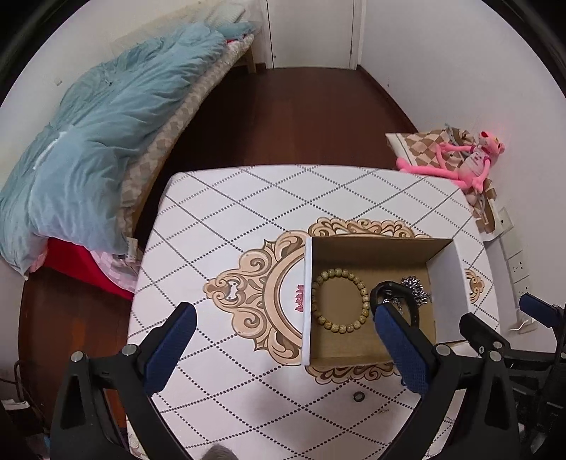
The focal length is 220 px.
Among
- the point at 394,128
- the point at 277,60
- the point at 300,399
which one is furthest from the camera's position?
the point at 277,60

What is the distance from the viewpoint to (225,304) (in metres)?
0.252

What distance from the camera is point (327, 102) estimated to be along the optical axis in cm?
128.5

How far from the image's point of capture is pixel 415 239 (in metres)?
0.203

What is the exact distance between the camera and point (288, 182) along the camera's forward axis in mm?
336

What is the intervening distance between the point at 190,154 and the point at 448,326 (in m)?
1.284

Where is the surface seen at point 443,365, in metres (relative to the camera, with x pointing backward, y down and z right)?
(-0.052, 0.045, 0.057)

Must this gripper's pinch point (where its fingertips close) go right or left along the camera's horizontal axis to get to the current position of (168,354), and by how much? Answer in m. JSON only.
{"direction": "left", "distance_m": 0.049}

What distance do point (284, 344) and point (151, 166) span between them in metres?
0.493

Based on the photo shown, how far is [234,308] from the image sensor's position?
249 millimetres

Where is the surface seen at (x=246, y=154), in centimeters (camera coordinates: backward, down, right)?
(-103.4, -43.8, -19.3)

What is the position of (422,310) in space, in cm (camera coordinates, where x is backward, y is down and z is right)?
(-22.9, 9.1, 17.8)

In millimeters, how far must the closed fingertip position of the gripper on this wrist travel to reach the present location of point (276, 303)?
127

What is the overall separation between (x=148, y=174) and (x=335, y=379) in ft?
1.801

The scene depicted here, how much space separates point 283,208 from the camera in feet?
1.025

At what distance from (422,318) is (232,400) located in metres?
0.253

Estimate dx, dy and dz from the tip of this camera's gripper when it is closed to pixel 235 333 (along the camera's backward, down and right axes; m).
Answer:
(-0.104, 0.075, -0.057)

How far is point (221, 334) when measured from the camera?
0.234 meters

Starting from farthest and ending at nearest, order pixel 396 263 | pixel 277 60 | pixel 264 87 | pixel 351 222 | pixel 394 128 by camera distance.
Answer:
pixel 277 60, pixel 264 87, pixel 394 128, pixel 351 222, pixel 396 263

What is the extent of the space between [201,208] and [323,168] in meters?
0.209

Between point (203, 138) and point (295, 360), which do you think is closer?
point (295, 360)

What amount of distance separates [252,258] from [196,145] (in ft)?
3.630

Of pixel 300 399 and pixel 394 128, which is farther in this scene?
pixel 394 128

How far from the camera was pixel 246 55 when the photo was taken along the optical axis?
4.895 ft

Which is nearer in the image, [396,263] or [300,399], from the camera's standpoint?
[300,399]

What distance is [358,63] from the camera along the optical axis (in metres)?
1.596

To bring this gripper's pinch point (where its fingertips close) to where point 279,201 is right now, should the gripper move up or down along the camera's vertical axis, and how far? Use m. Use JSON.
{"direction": "up", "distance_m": 0.092}
